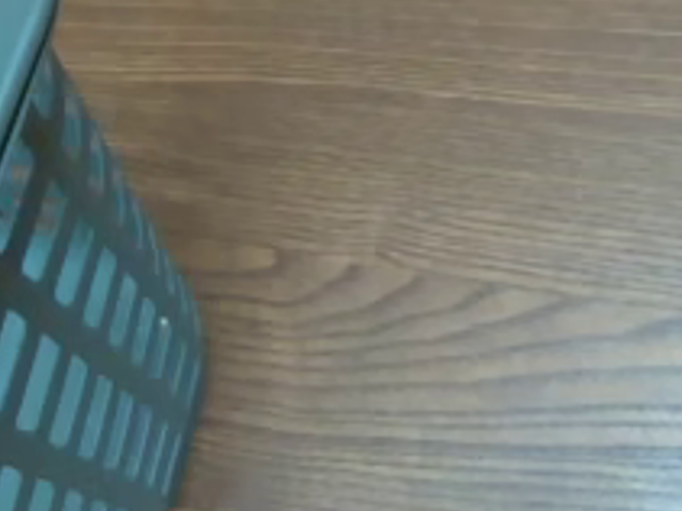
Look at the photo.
Question: Let me know the depth of the spot at (515, 192). In centimetres, please.
Answer: 48.1 cm

Question: Is the spot at (370, 428) less than 90 cm out from the lens? Yes or no?
Answer: Yes

Question: Depth reading at the spot at (24, 486) (centimetres)?
Answer: 28.5 cm

Question: How far from the camera would you say the spot at (289, 76) is (centimetres)?
Answer: 52.8 cm

Question: If I'm looking through this camera, how far away is the spot at (457, 234) (centimetres)?
Answer: 48.0 cm

Question: What distance is the spot at (418, 40) from the camera at (centimetres)?
Answer: 52.1 cm

